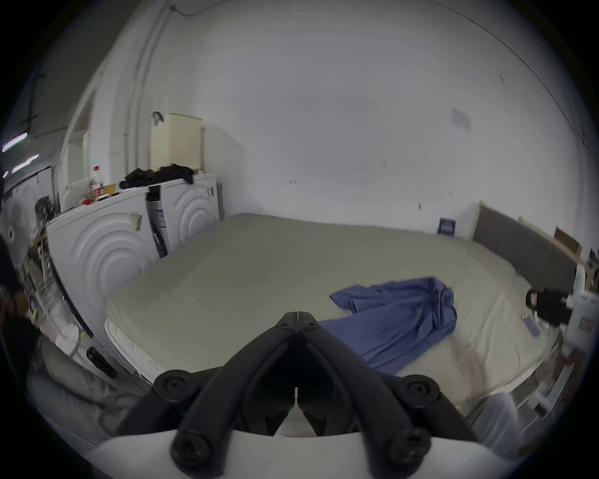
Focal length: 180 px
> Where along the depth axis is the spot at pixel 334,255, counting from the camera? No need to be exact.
About 77 centimeters from the camera.
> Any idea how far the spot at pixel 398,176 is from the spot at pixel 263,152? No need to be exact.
About 101 centimeters.
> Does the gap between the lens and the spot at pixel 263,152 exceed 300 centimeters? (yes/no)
no
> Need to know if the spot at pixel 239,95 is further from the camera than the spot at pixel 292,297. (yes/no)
yes
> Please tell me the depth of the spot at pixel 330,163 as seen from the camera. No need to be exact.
Close to 115 centimeters.
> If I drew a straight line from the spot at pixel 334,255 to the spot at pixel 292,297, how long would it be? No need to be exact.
Somewhere around 33 centimeters.
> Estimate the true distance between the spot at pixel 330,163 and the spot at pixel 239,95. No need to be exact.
Best guess: 93 centimeters.
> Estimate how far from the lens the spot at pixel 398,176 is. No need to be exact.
Approximately 108 centimeters.
